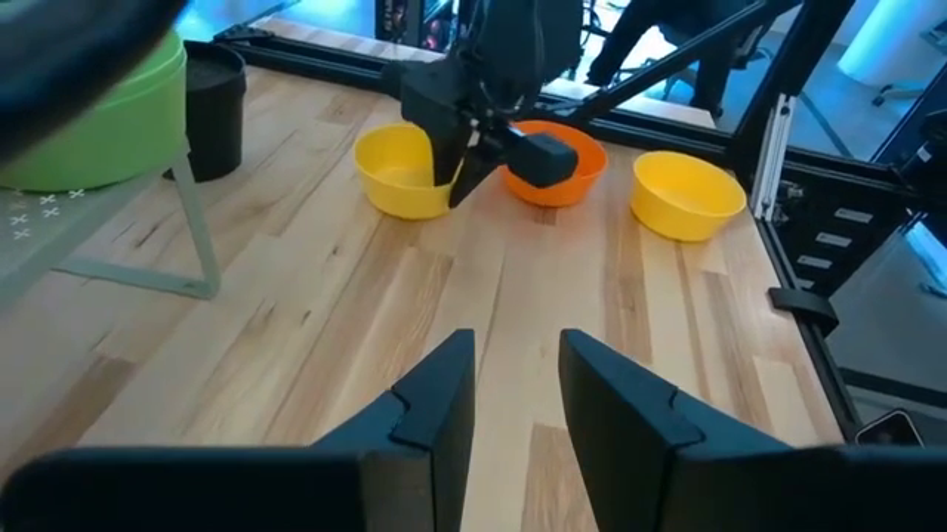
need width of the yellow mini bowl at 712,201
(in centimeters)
My estimate is 11.1 cm.
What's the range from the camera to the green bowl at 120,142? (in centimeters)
Maybe 22.0 cm.
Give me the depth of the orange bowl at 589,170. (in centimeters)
Estimated at 54.0 cm.
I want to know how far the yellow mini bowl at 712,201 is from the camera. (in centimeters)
The camera is 53.1 cm from the yellow mini bowl at 712,201.
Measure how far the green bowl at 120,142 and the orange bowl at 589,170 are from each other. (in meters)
It comes to 0.437 m.
